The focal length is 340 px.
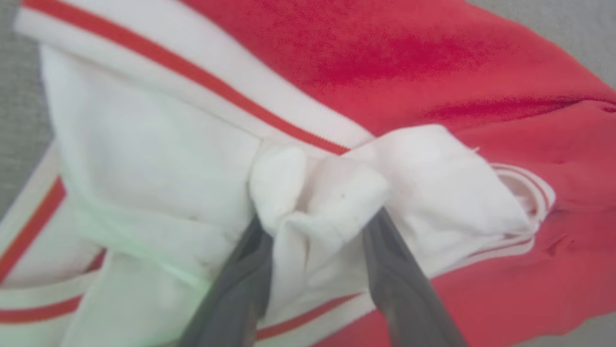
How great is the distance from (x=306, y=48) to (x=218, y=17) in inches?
1.18

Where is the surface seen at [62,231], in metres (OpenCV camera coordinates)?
(-0.064, 0.015, 0.091)

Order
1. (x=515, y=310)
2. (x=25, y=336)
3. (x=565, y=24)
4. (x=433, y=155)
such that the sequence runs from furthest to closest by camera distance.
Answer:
1. (x=565, y=24)
2. (x=515, y=310)
3. (x=433, y=155)
4. (x=25, y=336)

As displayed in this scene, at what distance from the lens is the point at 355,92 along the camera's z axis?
0.420 feet

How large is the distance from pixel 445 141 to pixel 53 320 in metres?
0.126

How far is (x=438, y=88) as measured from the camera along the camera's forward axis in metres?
0.140

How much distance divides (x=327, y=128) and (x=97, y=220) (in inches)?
2.95

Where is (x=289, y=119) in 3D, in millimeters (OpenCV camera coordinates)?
(-6, -19, 117)

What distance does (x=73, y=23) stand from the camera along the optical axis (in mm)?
94

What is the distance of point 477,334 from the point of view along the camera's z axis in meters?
0.147

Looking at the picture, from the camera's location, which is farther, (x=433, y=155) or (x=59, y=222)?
(x=433, y=155)

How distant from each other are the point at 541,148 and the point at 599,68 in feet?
0.340

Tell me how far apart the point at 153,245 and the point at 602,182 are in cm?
21.3

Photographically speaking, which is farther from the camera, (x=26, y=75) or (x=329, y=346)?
(x=329, y=346)

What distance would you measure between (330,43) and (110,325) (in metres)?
0.110

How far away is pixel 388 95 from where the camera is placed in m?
0.132

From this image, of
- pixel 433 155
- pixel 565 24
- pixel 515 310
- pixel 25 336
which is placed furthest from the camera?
pixel 565 24

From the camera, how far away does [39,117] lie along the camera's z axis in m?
0.091

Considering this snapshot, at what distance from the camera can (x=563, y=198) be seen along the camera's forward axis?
0.155 meters

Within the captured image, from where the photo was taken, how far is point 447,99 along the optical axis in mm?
140

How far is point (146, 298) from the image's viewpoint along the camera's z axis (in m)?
0.094

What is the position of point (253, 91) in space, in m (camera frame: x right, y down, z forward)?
(-0.017, -0.027, 0.113)

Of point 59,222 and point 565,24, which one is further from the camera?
point 565,24
